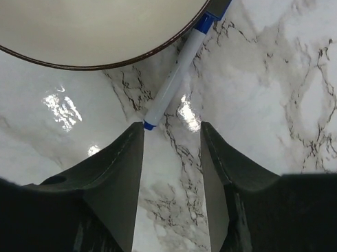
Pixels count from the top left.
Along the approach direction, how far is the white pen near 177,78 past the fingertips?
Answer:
~3.8 centimetres
